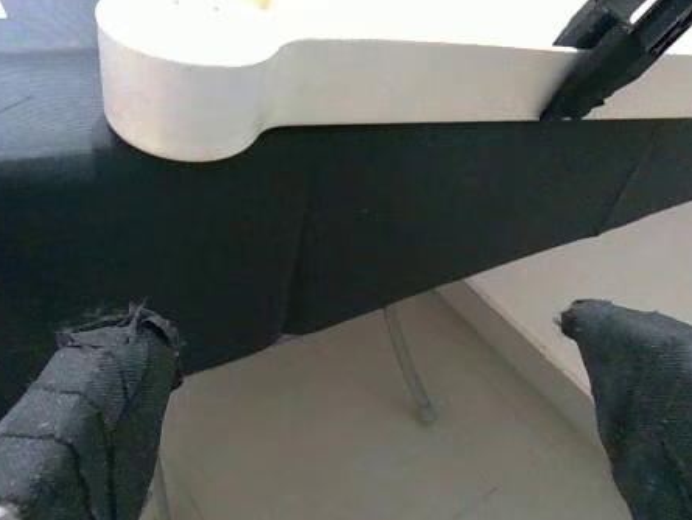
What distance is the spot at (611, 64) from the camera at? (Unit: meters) 0.269
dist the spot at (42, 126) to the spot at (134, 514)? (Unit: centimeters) 14.7
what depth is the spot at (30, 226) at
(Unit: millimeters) 186
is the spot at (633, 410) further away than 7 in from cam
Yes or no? No.
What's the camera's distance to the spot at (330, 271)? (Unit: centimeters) 28.4
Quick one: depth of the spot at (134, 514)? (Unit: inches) 3.2
